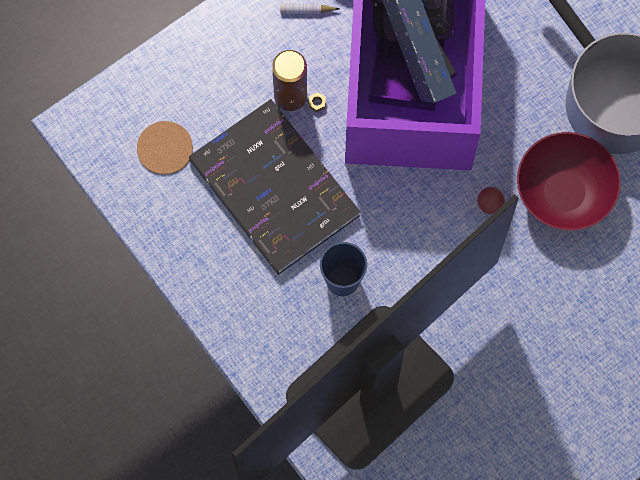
how far the marker @ <305, 8> from the cup @ <343, 267>
[m] ~0.43m
Find the real distance, not the image one, between the bowl @ <568, 181> and the spot at <618, 87>. [m] ~0.18m
What's the distance from my viewpoint to the cup @ <343, 267> (m)? ~2.97m
depth of the marker @ <305, 8>
[m] ~3.08m
Could you work out the distance between the spot at <529, 284> and the monitor @ <368, 370> (m)? ~0.41m
How far is the bowl @ <568, 181> from where the picture was taken (m)? ~3.01m
If I'm looking through this camera, how far away is the monitor @ <368, 370> (m)? ~2.67m
the spot at <246, 132> further than 1.4m from cam yep
